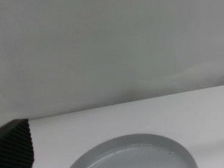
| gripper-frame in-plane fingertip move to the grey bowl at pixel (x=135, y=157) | left: 0.3 in, down: 8.2 in |
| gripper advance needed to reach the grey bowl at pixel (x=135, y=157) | 9.5 in |
